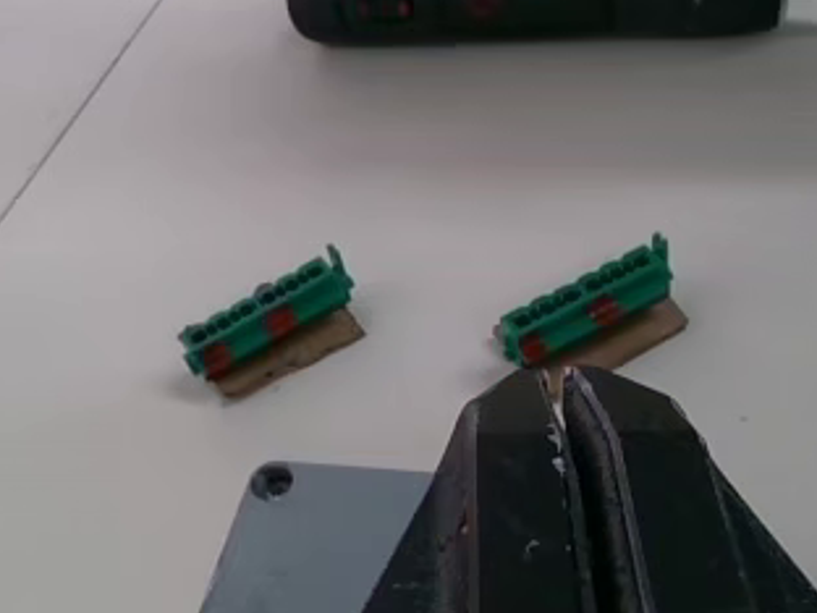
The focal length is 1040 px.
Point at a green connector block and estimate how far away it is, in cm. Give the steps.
Position in the image: (242, 331)
Endpoints: (186, 361), (343, 273)
Size in pixels = sqrt((343 - 186)^2 + (361 - 273)^2) = 180 px
Physical size ≈ 4.8 cm
Distance from the camera = focal length * physical size / size in pixels = 1040 * 4.8 / 180 = 27.7 cm
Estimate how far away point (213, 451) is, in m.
0.27
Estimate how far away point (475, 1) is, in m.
0.36
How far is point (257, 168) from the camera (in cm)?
34.5
